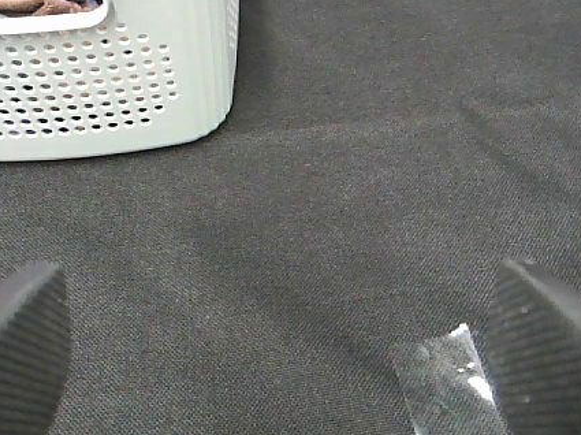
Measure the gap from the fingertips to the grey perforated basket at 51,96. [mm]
325 millimeters.
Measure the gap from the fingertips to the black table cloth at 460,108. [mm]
393 millimeters.
